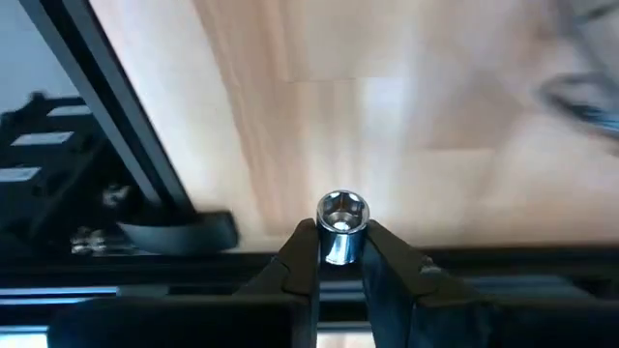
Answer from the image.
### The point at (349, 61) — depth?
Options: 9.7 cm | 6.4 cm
9.7 cm

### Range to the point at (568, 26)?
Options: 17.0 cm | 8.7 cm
8.7 cm

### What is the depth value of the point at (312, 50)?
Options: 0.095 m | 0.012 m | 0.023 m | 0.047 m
0.095 m

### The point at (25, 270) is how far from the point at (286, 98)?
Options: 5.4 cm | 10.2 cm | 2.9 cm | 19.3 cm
19.3 cm

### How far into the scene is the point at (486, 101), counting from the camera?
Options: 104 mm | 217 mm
104 mm

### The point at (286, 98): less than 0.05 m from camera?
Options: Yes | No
No

